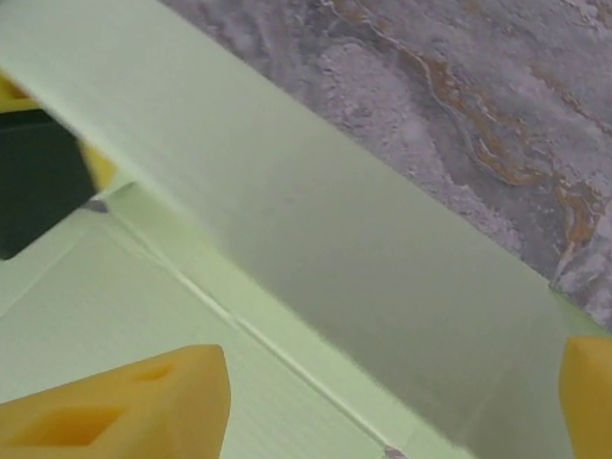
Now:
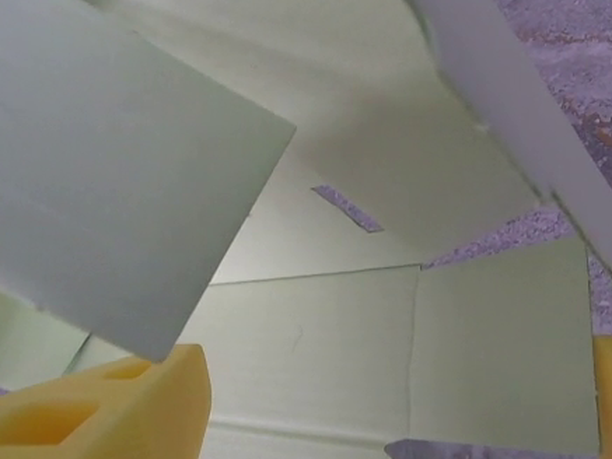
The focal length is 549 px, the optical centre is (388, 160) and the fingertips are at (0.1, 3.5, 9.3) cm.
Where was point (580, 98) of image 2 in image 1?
[560, 158]
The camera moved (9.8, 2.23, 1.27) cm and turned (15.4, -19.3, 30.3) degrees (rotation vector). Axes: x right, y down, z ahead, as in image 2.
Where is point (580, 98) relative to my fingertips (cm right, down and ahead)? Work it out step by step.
In image 1: (560, 158)
Lens distortion: small
Without the rotation = (560, 158) rotated by (-15.4, 19.3, -30.3) degrees = (803, 155)
Shift in x = 803 - 580 = 223 px
Pixels from centre = 803 - 388 = 415 px
Depth = (focal length × move right - pixels from centre × move ahead) / shift = (549 × 9.8 - 415 × 1.27) / 223 = (5380.2 - 527.05) / 223 = 4853.15 / 223 = 21.8 cm
Right of the camera = (x - centre x) × depth / focal length = (580 - 388) × 21.8 / 549 = 7.6 cm
Down from the camera = (y - centre y) × depth / focal length = (98 - 160) × 21.8 / 549 = -2.5 cm
From the fingertips = (right, down, depth) - fingertips = (7.6, -2.5, 21.8) - (0.1, 3.5, 9.3) = (7.5, -6.0, 12.5) cm
Is that point where the fingertips would close? no
